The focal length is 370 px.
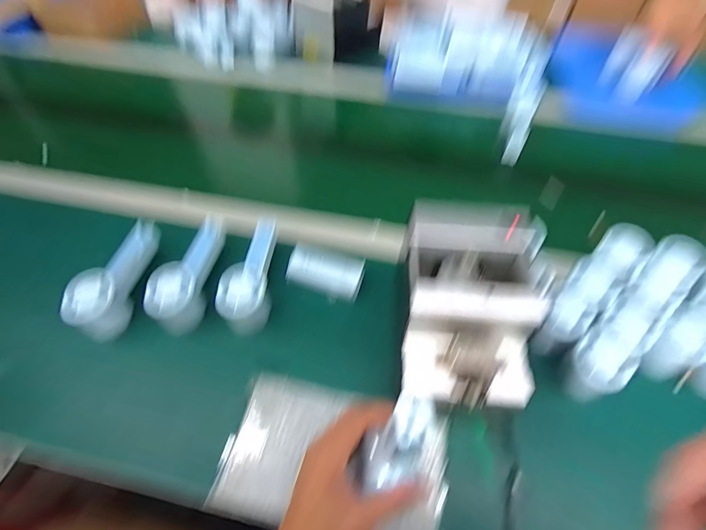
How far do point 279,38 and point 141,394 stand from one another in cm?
83.8

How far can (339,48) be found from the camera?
0.855 meters

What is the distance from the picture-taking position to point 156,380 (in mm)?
537

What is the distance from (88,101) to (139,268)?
823mm

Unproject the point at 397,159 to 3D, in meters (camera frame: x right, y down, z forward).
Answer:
(0.130, -0.306, 1.065)

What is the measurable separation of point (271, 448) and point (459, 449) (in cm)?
20.2

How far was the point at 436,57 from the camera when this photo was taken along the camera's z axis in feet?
2.578

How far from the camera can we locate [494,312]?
347mm

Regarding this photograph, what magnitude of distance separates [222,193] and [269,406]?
156.5 cm

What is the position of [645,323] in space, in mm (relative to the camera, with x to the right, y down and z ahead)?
(335, 67, 422)

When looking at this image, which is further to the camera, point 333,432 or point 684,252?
point 684,252

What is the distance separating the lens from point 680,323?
1.400 feet

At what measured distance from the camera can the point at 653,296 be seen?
450 millimetres

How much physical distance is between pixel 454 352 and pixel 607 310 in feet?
0.712

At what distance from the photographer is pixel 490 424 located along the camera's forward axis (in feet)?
1.340

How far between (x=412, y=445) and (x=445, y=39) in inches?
32.38

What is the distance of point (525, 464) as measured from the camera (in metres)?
0.440

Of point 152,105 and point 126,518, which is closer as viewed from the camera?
point 126,518

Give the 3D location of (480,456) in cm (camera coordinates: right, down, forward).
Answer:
(13.5, 20.3, 39.1)

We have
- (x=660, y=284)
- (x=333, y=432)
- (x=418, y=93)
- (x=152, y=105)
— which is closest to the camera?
(x=333, y=432)

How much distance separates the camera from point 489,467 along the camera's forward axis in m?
0.386

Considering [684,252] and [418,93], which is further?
[418,93]

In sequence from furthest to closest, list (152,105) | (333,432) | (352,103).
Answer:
(152,105), (352,103), (333,432)
